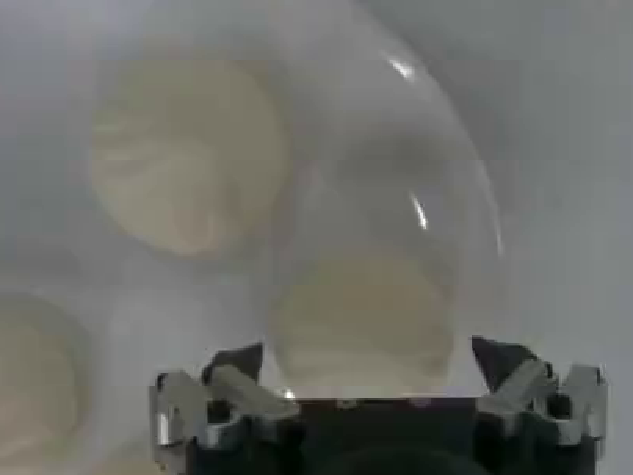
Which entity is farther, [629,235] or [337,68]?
[629,235]

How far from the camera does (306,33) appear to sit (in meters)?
0.21

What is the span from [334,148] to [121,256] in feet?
0.33

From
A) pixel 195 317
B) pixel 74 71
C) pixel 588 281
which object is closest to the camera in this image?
pixel 74 71

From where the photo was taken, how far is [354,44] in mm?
215

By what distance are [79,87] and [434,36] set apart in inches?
6.41

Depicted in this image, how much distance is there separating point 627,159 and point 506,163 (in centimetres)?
8.0

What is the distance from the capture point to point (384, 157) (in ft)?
0.75

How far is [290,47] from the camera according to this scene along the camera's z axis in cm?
21.5

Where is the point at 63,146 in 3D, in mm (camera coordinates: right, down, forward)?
(-99, -36, 206)

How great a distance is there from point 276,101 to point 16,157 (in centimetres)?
10.4

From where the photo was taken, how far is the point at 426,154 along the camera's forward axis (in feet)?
0.74

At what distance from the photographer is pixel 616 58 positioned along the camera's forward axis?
274 millimetres

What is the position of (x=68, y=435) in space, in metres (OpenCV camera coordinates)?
(-0.100, 0.080, 0.212)

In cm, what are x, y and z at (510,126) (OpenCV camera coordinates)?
(10.1, -5.8, 26.0)

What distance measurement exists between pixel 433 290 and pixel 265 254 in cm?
8.0

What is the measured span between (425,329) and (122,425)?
0.455ft

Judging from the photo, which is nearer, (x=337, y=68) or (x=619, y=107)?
(x=337, y=68)

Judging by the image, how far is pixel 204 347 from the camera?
0.22 metres

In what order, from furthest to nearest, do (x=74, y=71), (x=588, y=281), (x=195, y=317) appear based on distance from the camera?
(x=588, y=281) → (x=195, y=317) → (x=74, y=71)

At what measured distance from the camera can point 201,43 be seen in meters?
0.21

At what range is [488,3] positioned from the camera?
25.4cm

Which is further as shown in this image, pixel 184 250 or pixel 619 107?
pixel 619 107
